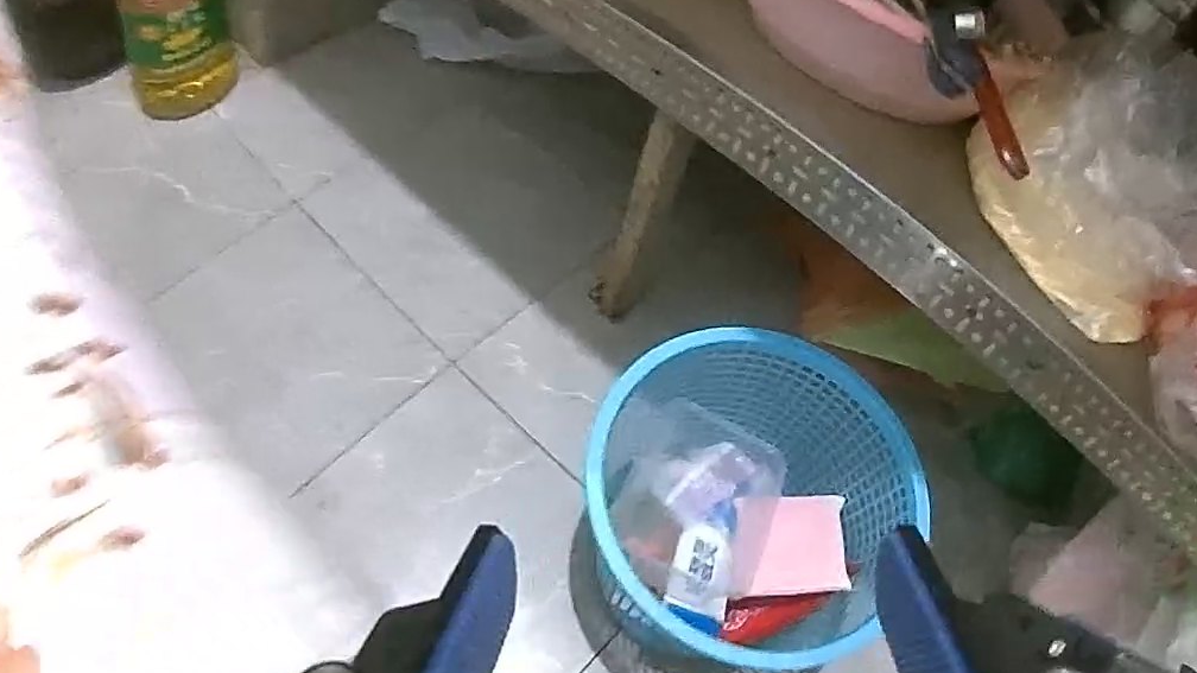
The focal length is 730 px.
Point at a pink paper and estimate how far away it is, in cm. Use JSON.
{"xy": [789, 545], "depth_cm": 53.7}
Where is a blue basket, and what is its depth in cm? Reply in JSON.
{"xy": [781, 389], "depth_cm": 59.0}
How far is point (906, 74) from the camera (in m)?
0.442
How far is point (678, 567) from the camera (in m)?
0.511
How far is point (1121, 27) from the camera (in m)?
0.564
